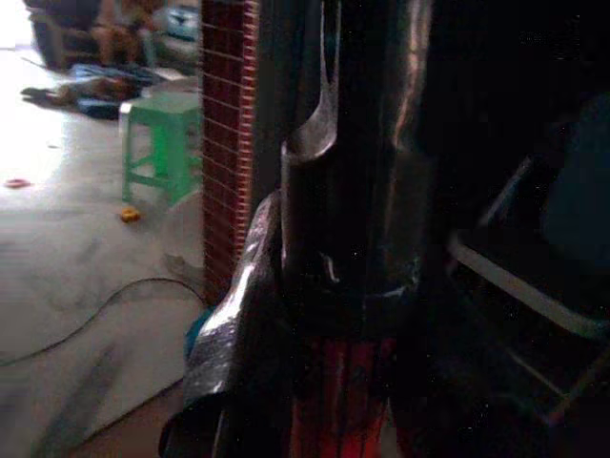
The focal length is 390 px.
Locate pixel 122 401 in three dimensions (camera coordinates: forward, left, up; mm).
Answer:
(900, 433, -403)

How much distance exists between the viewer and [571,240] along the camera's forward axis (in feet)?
3.129

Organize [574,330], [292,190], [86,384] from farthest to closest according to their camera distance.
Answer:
[86,384], [574,330], [292,190]

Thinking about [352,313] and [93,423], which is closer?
[352,313]

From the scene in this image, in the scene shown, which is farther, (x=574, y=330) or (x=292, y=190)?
(x=574, y=330)

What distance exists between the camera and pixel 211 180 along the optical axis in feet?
3.117

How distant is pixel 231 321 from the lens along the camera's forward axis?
0.061 metres

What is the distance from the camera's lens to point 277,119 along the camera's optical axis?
83.8 centimetres

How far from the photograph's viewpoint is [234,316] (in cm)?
6.1

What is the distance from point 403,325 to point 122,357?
1098 mm

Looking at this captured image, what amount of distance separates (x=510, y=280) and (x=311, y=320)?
0.893 m

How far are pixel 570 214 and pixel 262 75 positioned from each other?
0.814 m

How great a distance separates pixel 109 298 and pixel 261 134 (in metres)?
0.722

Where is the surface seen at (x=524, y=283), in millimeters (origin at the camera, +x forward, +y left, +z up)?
(817, -455, -118)

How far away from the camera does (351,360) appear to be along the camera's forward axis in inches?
2.64

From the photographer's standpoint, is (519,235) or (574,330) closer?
(574,330)

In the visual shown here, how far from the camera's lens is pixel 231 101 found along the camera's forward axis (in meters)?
0.814

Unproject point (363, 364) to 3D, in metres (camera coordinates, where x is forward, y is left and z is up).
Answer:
(0.068, -0.010, -0.024)

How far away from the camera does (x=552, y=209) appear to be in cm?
101.3

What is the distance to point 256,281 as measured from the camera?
6.6 centimetres

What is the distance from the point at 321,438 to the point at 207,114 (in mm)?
891

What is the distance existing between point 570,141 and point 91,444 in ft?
4.388

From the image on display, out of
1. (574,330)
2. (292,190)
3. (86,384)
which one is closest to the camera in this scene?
(292,190)
